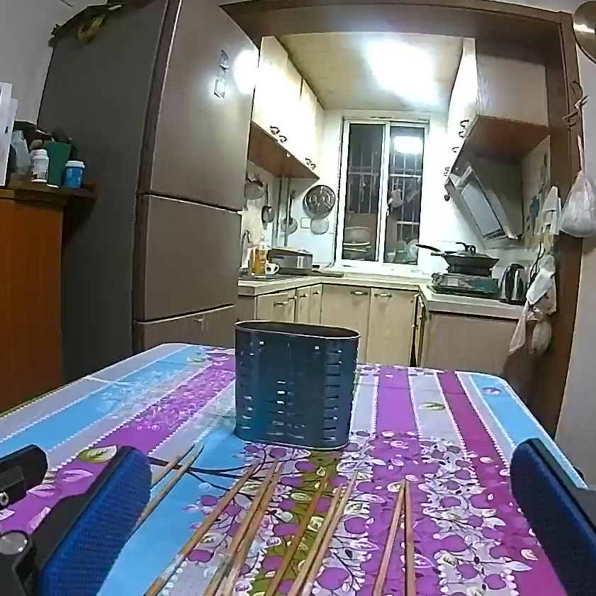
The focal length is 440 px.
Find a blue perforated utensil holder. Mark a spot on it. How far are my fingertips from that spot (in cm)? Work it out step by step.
Where the fingertips would meet: pixel (334, 448), depth ≈ 12.9 cm
Blue perforated utensil holder: pixel (295, 373), depth ≈ 50.2 cm
Ahead = object depth - fingertip depth = 50.2 - 12.9 = 37.3 cm
Right of the fingertips ≈ -4.3 cm
Down from the fingertips ≈ 1.5 cm
Straight-line distance = √(ahead² + right² + down²) = √(37.3² + (-4.3)² + 1.5²) = 37.6 cm
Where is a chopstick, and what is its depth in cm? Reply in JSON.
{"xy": [212, 516], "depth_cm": 35.2}
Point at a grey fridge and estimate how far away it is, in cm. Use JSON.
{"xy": [145, 94], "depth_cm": 102.5}
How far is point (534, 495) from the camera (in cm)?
9.7
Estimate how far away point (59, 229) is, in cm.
102.9
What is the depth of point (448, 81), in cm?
276.4
